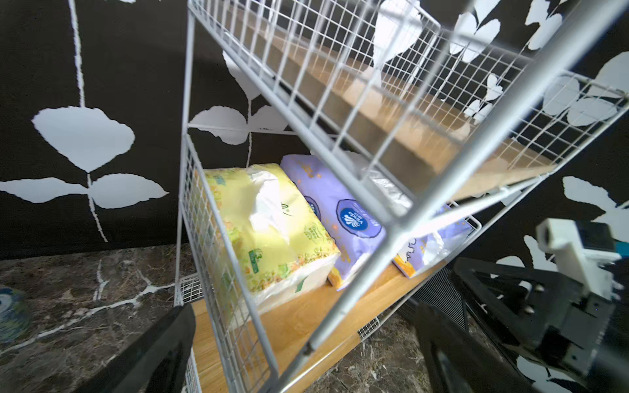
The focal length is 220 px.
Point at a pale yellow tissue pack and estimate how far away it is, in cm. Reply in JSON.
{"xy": [287, 252], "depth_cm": 16.4}
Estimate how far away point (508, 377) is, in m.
0.06
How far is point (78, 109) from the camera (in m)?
0.28
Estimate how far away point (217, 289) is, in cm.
16.4
